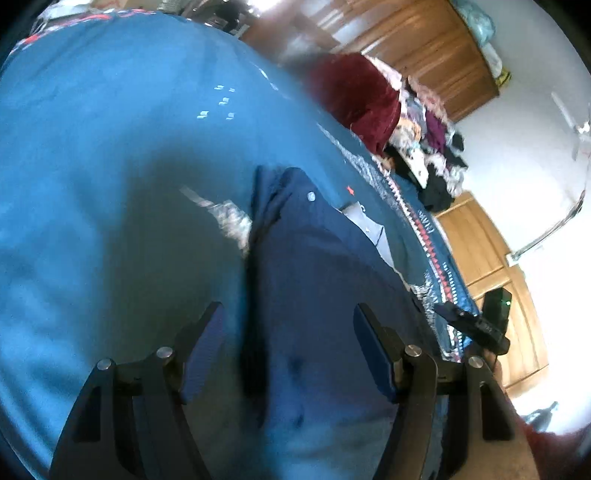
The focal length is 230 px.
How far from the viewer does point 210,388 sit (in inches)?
4.40

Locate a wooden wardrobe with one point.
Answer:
(425, 39)

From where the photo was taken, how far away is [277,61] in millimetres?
1203

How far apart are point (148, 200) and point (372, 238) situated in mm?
422

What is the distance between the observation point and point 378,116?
1250mm

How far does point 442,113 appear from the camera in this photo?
1421 mm

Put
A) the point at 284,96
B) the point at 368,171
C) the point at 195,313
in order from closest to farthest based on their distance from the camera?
the point at 195,313
the point at 284,96
the point at 368,171

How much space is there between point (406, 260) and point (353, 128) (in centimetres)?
101.8

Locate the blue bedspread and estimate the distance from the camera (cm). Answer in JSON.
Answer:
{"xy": [108, 155], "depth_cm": 12.3}

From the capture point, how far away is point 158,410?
4.1 centimetres

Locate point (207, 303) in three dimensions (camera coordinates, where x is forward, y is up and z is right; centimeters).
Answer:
(14.6, -4.4, -6.1)

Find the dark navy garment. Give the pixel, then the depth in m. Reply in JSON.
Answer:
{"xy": [320, 267], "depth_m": 0.253}

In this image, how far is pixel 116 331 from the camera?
9.0cm

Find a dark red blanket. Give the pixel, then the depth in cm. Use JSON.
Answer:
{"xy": [360, 95], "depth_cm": 117.7}

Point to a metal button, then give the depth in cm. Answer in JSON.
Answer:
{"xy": [312, 196], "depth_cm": 32.3}

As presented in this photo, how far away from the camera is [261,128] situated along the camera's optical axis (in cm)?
35.1

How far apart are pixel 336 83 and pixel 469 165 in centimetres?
131.9

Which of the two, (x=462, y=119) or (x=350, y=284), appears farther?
(x=462, y=119)

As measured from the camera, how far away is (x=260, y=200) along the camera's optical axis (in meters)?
0.26

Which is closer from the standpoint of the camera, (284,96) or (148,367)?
(148,367)

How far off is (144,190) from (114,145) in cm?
5.2

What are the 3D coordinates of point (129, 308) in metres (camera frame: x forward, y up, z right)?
(0.103, -0.038, -0.096)
